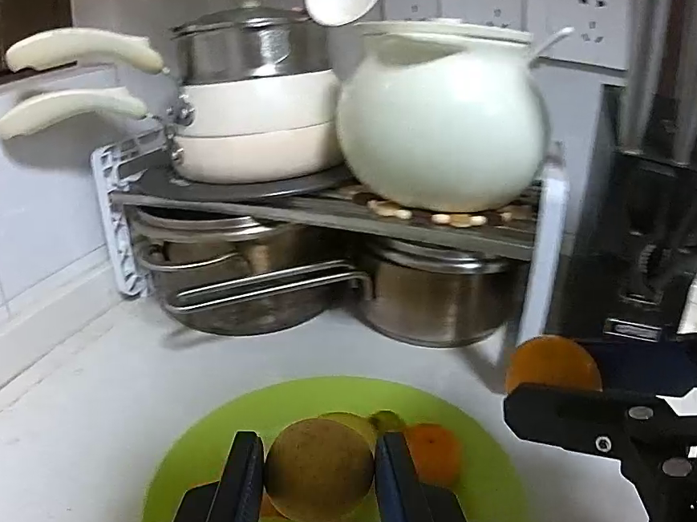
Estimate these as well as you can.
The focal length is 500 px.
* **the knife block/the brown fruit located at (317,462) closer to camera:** The brown fruit.
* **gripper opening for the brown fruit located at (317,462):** 3 centimeters.
